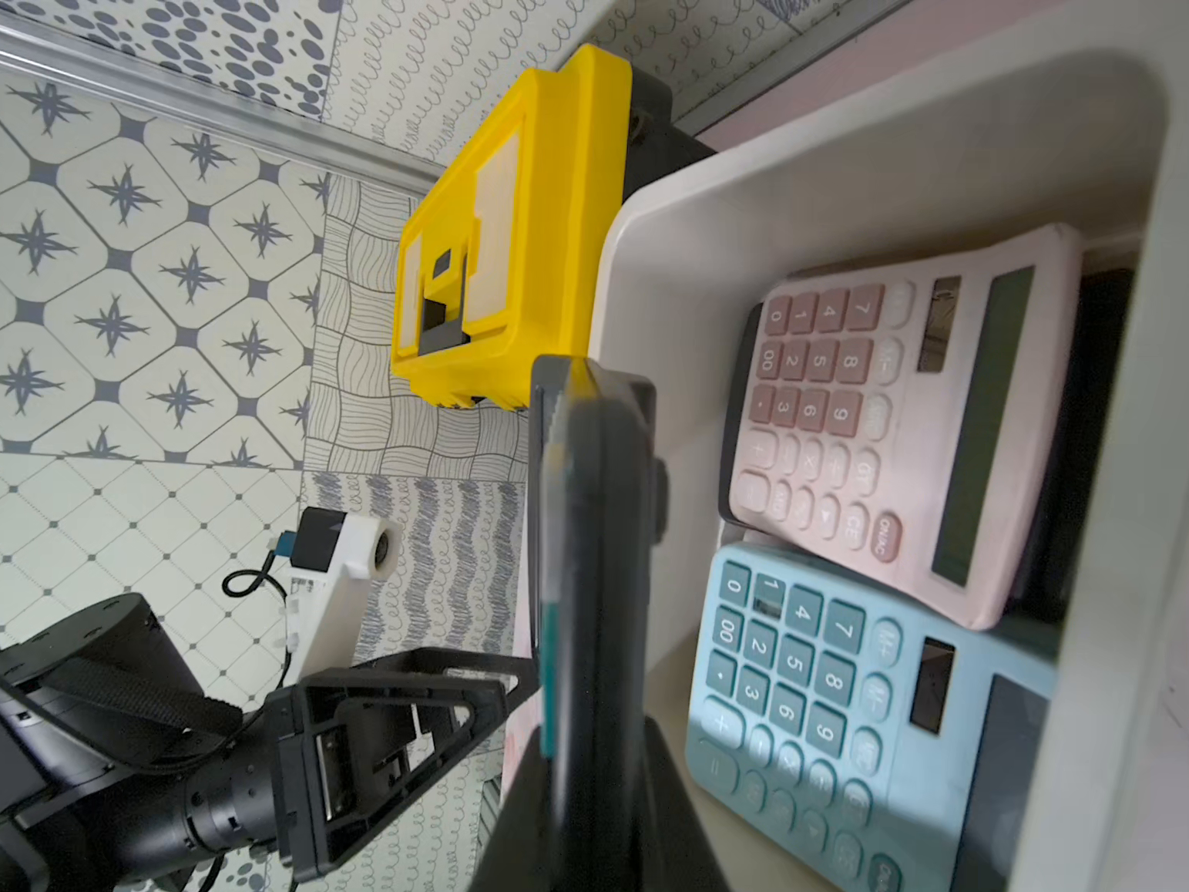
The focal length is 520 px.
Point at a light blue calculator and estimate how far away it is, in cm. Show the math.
Position in the image: (865, 715)
Opposite edges: (824, 876), (890, 591)
Size in pixels = sqrt((890 - 824)**2 + (876 - 591)**2) = 293 px
True size ~ 11.8 cm
Distance = focal length * true size / size in pixels = 520 * 11.8 / 293 = 20.9 cm
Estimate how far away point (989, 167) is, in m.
0.161
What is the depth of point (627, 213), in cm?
24.2
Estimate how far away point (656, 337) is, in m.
0.273
